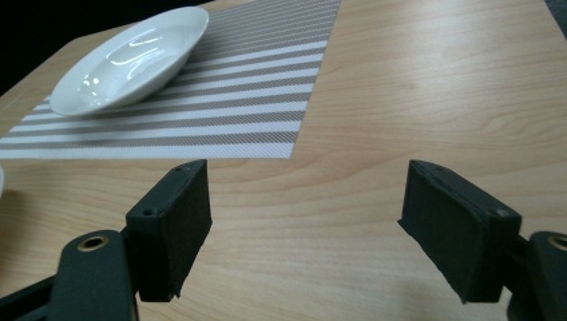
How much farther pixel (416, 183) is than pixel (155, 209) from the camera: 0.02 meters.
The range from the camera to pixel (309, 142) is 0.21 meters.
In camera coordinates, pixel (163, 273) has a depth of 0.07 meters.
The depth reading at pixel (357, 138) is 0.19 meters.
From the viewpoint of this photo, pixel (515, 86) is 0.18 meters away.
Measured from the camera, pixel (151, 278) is 0.07 meters away.
